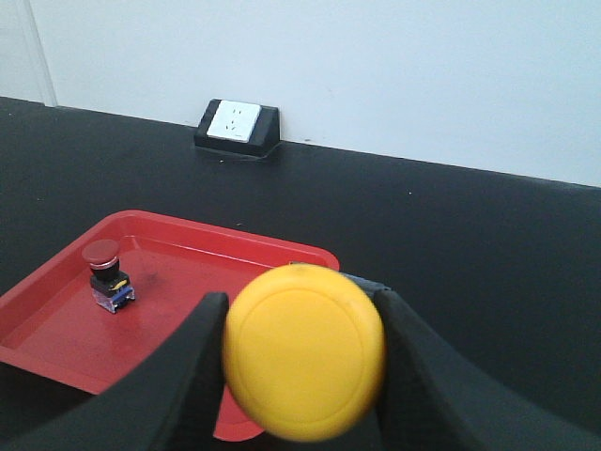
Can you tell how far pixel <511, 259> is from the camera? [inches] Number only. 24.1
Is the red tray @ <208, 272> nearer than 10in to the camera or not? (Y/N) N
Taking depth into account, what's the distance between the red tray @ <208, 272> and pixel <502, 63>? [inches] Number only. 21.8
How far is pixel <90, 287> from pixel <245, 56>? [inches] Number only. 20.4
